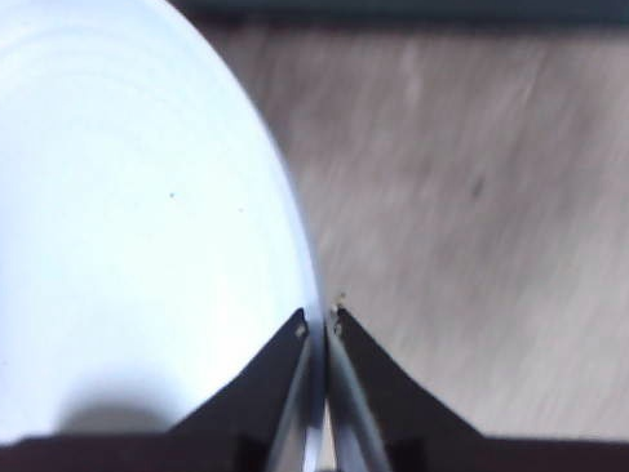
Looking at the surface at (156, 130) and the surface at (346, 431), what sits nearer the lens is the surface at (346, 431).
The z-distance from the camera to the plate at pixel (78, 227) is 182 mm.
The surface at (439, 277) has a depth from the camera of 263 mm.
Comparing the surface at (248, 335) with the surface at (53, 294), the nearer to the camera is the surface at (248, 335).
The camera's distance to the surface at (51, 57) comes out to 168 mm.
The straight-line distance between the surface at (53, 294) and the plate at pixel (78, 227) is 25 mm.
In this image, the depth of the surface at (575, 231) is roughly 239 mm.
